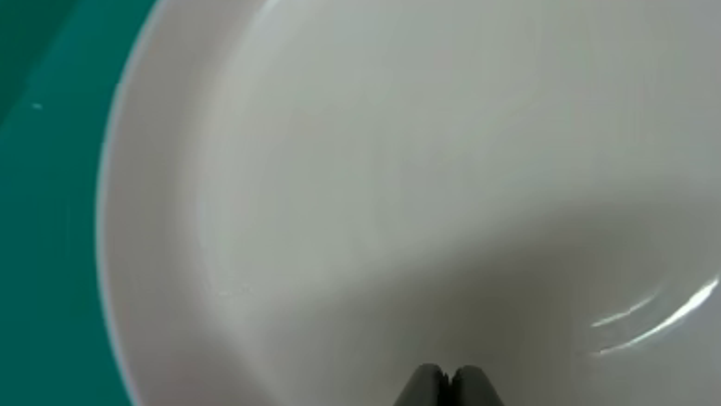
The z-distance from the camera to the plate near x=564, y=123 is five inches.
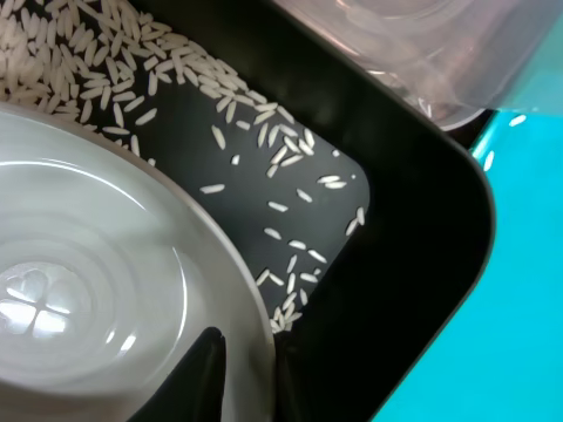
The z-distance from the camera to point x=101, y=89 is four inches.
